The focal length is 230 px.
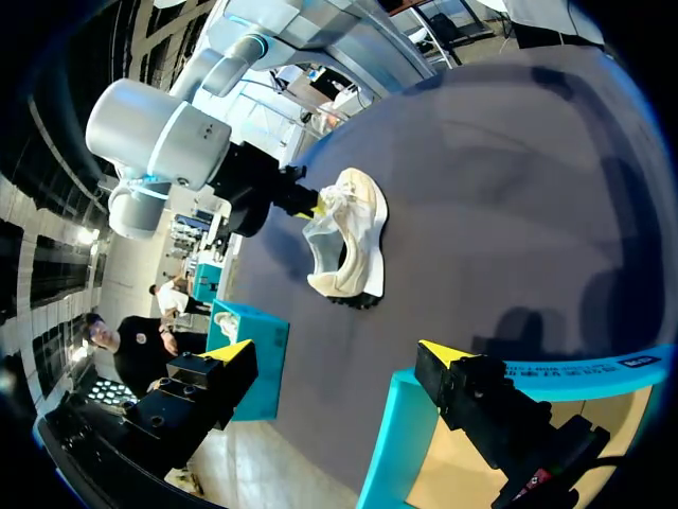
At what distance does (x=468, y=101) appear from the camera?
0.316 m

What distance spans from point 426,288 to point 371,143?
39.8 cm

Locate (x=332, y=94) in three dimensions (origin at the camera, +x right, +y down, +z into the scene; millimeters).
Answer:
(-61, -2012, 2197)

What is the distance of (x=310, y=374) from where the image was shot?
0.453 metres

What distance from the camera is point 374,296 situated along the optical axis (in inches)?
14.83

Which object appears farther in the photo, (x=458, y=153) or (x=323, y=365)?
(x=323, y=365)

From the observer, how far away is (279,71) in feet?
7.145

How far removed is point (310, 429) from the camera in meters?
0.399

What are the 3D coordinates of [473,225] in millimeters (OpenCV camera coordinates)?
(199, -51, 283)

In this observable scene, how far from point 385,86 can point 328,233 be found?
2.474 feet

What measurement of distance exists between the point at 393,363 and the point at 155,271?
23.946ft

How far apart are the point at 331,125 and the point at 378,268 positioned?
2.359 metres

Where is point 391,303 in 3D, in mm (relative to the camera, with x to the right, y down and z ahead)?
(90, 72, 359)

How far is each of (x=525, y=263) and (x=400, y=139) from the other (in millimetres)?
372

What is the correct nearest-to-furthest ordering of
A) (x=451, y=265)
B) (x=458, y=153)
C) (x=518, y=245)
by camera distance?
(x=518, y=245)
(x=451, y=265)
(x=458, y=153)

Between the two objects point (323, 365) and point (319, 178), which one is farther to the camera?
point (319, 178)

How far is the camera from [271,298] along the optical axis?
68.4 cm

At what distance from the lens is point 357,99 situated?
190.7cm

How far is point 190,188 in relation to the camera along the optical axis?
0.217 m

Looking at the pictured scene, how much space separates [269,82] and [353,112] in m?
1.725

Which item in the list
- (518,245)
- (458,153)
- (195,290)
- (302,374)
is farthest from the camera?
(195,290)

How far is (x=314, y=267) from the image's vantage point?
0.551 m

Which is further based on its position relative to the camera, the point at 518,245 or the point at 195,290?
the point at 195,290
